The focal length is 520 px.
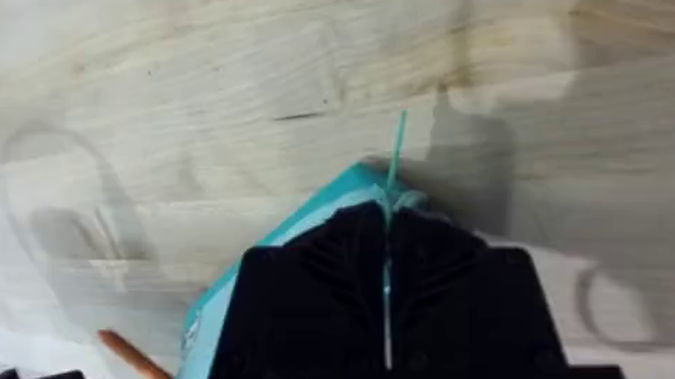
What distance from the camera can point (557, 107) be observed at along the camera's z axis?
0.691ft

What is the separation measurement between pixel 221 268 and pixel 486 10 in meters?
0.247

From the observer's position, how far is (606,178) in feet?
0.691

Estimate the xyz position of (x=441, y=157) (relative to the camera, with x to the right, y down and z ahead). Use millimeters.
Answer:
(51, -16, 247)

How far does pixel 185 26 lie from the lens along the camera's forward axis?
0.299 meters

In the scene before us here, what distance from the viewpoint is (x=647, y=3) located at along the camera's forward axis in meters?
0.180

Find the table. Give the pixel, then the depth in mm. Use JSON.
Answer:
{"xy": [602, 103], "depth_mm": 201}

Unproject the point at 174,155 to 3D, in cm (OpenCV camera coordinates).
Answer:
(-10.5, -2.2, 34.6)

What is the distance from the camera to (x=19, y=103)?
16.29 inches

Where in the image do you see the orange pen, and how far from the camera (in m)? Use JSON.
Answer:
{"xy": [134, 355], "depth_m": 0.465}

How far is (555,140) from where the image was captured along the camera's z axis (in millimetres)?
216

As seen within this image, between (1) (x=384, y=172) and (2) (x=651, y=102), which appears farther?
(1) (x=384, y=172)

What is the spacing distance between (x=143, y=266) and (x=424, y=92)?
27.8cm

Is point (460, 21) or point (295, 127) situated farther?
point (295, 127)

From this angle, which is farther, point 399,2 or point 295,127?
point 295,127

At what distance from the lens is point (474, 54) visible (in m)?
0.220

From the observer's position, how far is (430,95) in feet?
0.780

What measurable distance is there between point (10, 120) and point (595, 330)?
44.2 cm

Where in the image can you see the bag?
(300, 223)

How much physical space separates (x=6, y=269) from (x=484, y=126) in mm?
506
